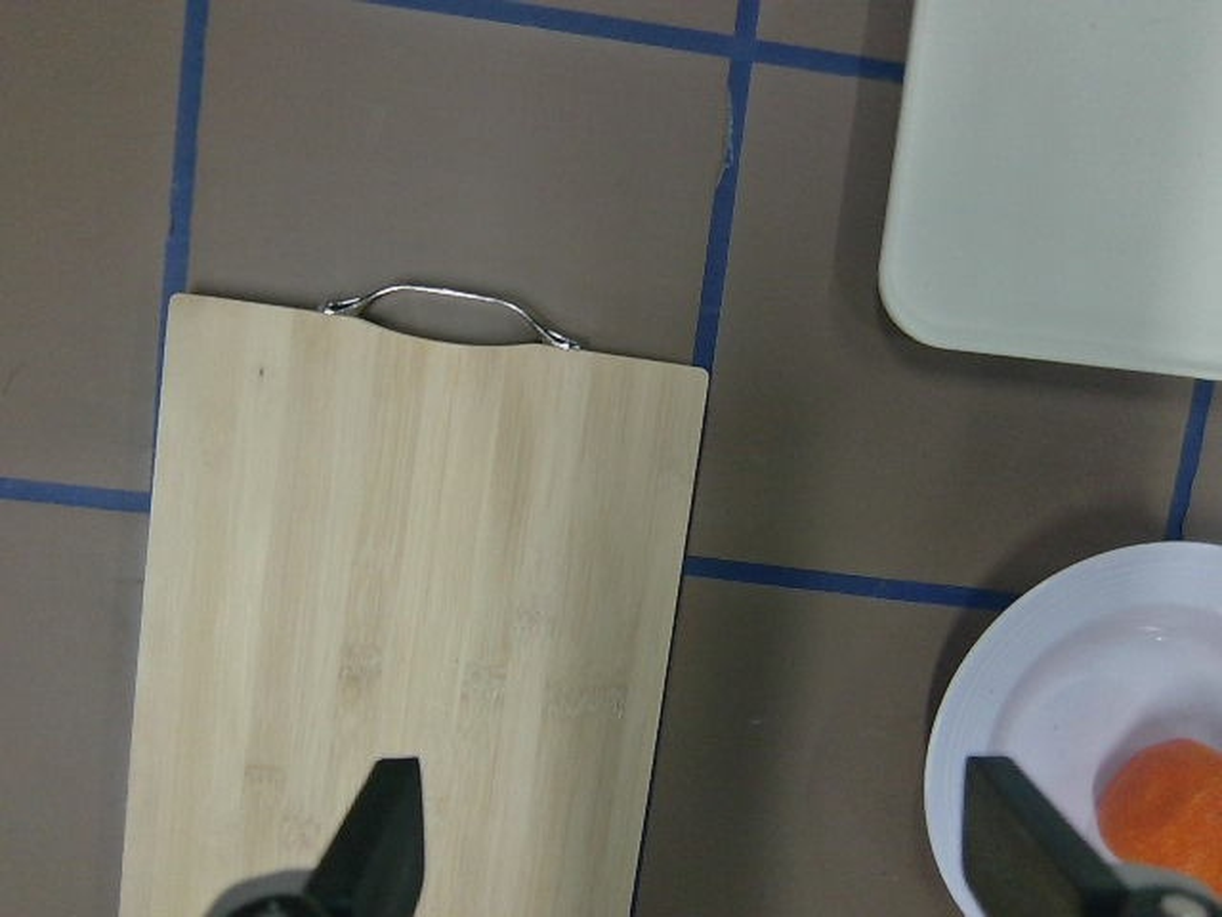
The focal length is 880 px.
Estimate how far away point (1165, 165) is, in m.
0.407
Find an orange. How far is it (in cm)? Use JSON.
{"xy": [1159, 807], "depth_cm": 40.7}
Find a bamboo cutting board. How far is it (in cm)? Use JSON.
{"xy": [417, 539], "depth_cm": 40.1}
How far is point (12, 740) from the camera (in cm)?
41.6
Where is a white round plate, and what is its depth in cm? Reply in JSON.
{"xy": [1100, 667], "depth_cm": 42.4}
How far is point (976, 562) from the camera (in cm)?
42.5
